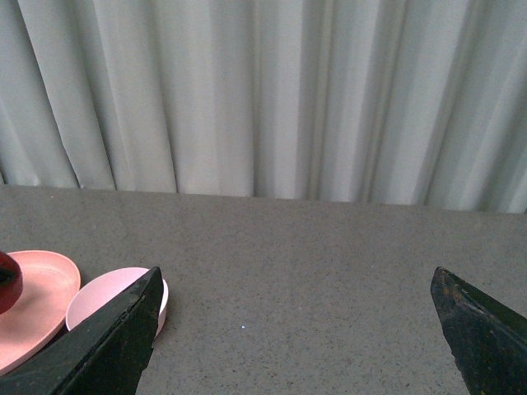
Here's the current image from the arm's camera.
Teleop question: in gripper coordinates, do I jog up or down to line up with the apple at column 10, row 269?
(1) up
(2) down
2
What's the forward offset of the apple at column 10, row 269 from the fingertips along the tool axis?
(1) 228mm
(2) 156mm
1
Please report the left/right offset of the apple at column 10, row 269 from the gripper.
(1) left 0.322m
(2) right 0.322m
1
